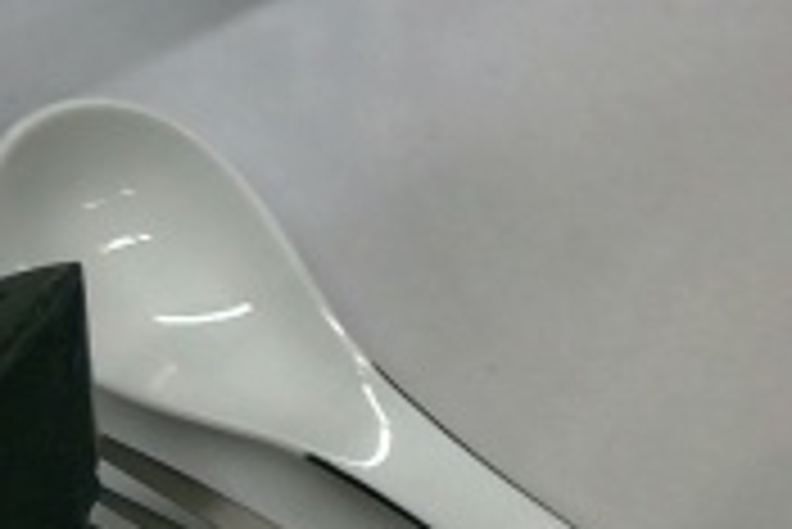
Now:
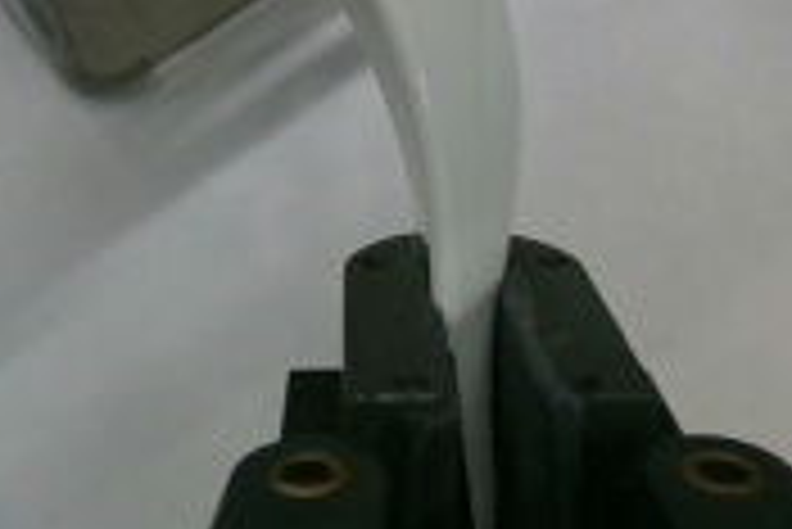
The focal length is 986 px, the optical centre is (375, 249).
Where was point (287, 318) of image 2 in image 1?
[317, 145]
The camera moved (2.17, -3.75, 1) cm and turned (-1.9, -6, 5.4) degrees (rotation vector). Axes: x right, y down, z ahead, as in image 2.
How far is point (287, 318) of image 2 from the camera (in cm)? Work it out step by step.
Match in image 1: (317, 145)
Lens distortion: small
Without the rotation = (317, 145) rotated by (1.9, 6, -5.4) degrees = (409, 113)
Disparity in y = 113 - 318 = -205 px
Pixels from centre = 113 - 249 = -136 px
Depth = (focal length * move down - pixels from centre * move ahead) / disparity = (986 * (-3.75) - (-136) * 1) / (-205) = (-3697.5 - (-136)) / (-205) = -3561.5 / (-205) = 17.4 cm
